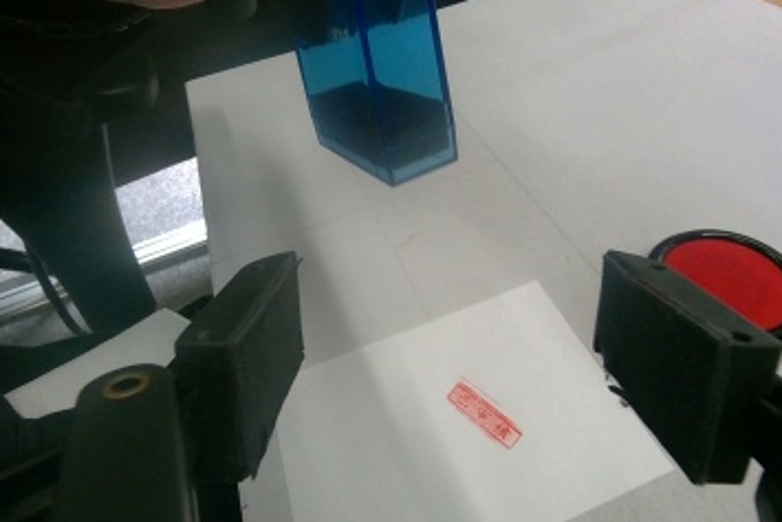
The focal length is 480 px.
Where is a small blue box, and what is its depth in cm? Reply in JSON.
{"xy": [366, 34], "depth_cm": 11.0}
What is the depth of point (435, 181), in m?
0.316
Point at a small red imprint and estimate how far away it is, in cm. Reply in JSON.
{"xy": [470, 404], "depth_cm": 21.5}
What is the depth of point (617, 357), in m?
0.092
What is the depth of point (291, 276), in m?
0.096
